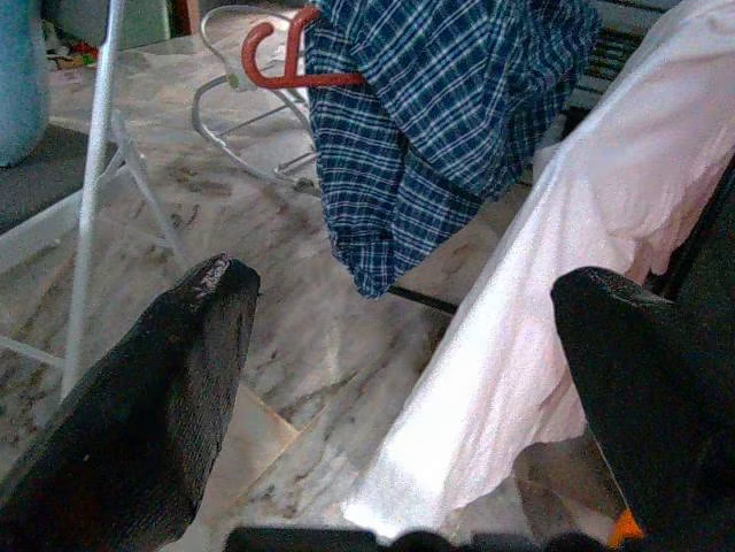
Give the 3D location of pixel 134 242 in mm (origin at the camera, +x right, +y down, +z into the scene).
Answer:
(-562, -68, 1093)

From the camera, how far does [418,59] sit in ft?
1.18

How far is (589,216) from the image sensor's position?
0.37 metres

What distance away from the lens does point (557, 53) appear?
421 millimetres

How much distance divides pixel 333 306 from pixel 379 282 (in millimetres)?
581

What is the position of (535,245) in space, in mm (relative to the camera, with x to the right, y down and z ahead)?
(131, -20, 368)

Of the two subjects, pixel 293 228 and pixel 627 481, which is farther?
pixel 293 228

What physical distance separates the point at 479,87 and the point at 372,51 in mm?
88

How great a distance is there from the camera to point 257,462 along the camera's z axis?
0.78m

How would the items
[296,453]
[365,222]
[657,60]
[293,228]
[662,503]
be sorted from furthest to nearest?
1. [293,228]
2. [296,453]
3. [365,222]
4. [657,60]
5. [662,503]

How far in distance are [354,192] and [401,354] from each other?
57.1cm

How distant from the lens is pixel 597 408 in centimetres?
8.6

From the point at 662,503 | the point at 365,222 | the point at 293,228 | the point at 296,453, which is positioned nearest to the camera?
the point at 662,503

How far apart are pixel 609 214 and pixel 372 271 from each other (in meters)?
0.22

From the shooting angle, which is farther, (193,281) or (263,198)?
(263,198)

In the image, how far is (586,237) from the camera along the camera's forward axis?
1.223 ft

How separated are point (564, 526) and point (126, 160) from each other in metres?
0.90

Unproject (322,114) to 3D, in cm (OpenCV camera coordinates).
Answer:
(-4.1, -13.2, 39.1)

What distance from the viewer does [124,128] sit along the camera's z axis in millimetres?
660

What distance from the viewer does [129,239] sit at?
1.10 metres

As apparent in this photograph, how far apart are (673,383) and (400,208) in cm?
39.3

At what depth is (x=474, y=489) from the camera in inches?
16.27
